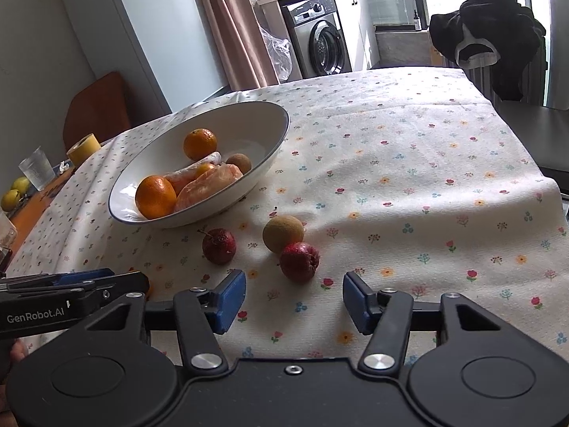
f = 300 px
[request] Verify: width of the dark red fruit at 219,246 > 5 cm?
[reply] Nope.
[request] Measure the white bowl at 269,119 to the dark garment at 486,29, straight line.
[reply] 92.5 cm.
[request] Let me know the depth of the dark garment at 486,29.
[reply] 69.2 cm.
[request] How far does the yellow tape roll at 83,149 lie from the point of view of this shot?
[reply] 50.4 cm.
